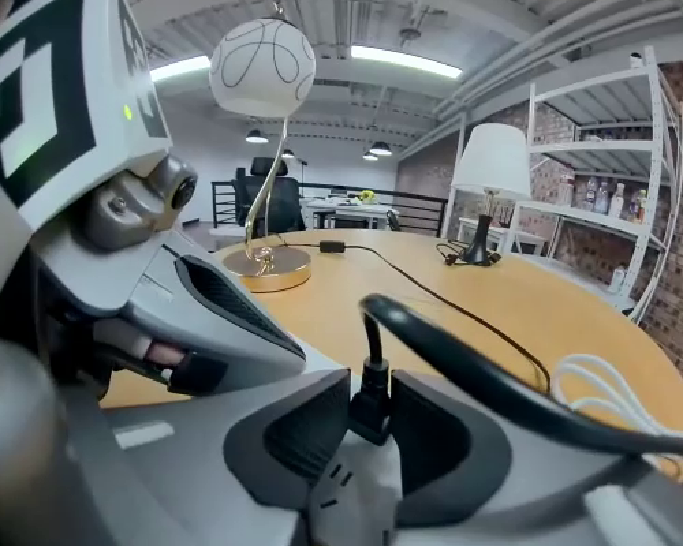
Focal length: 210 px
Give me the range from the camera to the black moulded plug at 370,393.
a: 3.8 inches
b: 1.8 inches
a
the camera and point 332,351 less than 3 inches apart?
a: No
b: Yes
a
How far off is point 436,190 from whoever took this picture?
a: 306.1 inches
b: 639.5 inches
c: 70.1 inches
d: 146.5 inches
d
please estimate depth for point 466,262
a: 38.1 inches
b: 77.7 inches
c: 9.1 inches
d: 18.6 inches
d
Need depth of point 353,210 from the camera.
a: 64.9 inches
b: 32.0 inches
a
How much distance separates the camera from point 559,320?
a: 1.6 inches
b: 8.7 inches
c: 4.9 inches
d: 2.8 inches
b
